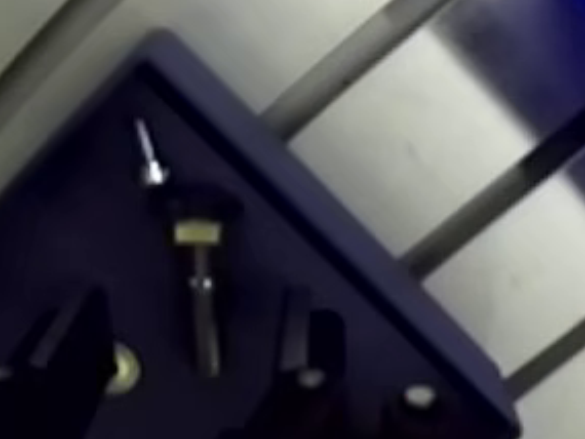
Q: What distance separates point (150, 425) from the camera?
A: 0.207 m.
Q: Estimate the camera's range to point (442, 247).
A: 0.198 m.
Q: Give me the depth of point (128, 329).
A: 0.194 m.
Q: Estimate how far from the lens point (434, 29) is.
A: 0.172 m.
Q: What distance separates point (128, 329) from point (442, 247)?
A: 0.082 m.
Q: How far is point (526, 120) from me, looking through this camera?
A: 0.180 m.
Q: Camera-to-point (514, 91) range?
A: 0.178 m.
